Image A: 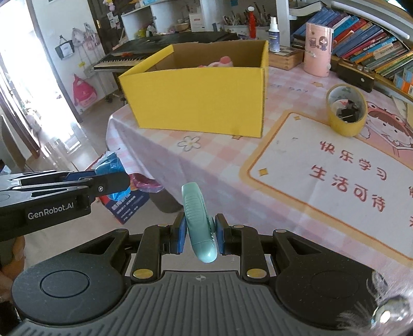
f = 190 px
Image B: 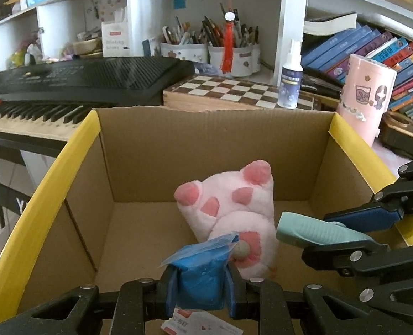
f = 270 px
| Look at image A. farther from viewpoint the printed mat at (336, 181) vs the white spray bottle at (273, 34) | the white spray bottle |
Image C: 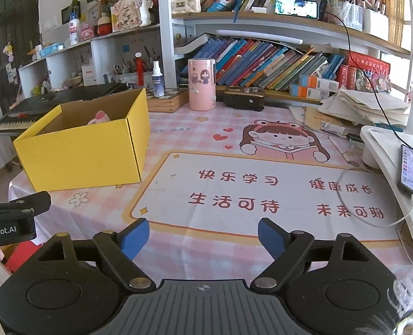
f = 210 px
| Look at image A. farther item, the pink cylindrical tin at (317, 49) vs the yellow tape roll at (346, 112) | the pink cylindrical tin |
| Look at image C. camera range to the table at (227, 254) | 23.8 centimeters |
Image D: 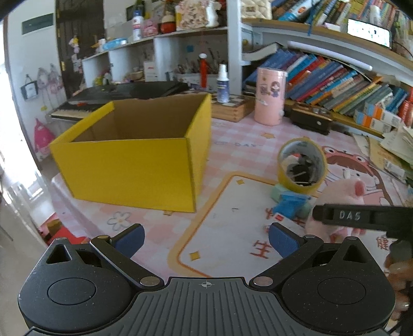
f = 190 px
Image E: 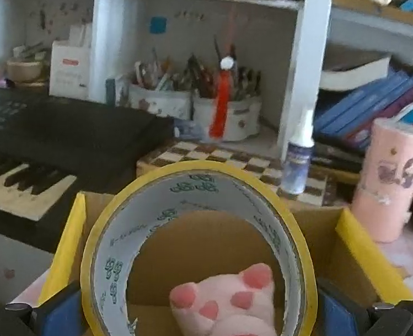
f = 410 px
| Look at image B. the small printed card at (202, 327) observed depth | 16.5 centimeters |
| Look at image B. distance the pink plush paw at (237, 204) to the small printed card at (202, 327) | 9.7 centimeters |
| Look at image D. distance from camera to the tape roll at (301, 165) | 29.6 centimeters |
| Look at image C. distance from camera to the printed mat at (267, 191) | 33.1 centimeters |
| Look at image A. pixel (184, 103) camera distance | 28.9 centimeters |
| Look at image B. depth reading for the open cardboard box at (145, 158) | 25.8 centimeters |
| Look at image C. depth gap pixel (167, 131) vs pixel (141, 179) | 16.3 centimeters |
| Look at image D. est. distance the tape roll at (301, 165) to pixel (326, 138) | 26.1 centimeters |
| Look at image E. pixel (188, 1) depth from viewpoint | 93.1 centimeters |
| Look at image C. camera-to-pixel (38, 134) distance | 34.5 centimeters |
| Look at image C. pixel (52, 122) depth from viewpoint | 40.3 centimeters |
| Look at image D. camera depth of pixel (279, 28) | 47.6 centimeters |
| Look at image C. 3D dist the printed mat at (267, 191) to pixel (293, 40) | 60.0 centimeters |
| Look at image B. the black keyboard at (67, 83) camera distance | 57.6 centimeters |
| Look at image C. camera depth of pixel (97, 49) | 80.9 centimeters |
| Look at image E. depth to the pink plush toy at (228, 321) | 28.4 centimeters |
